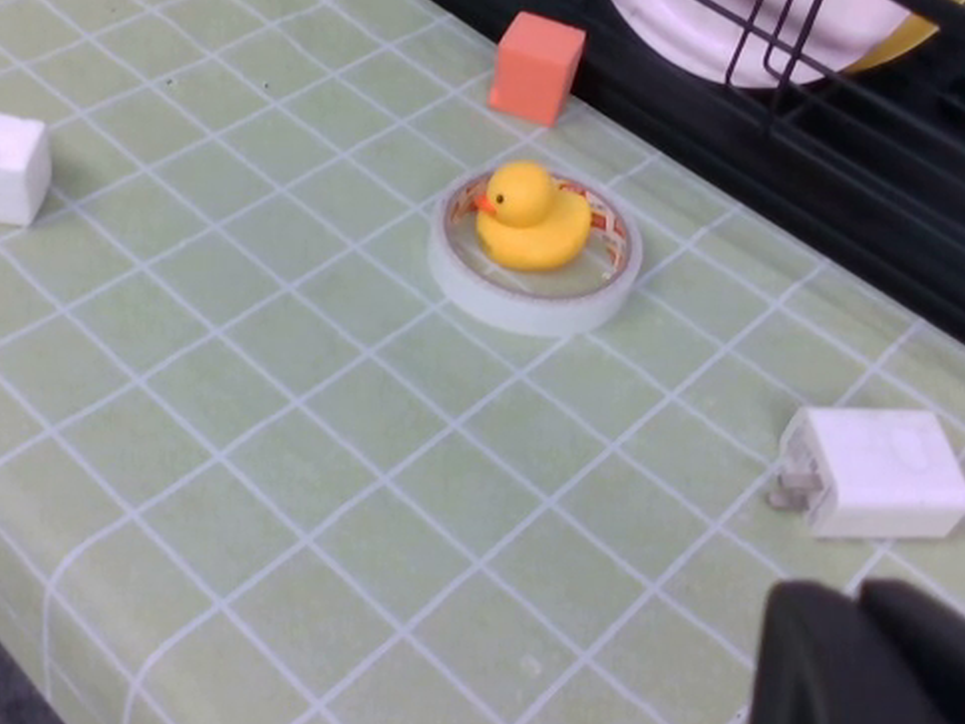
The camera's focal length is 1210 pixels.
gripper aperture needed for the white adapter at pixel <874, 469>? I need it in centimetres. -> Maybe 4.8 centimetres.
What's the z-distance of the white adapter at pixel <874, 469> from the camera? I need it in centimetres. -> 44.3 centimetres or so.
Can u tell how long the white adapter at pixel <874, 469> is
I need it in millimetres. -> Somewhere around 68 millimetres.
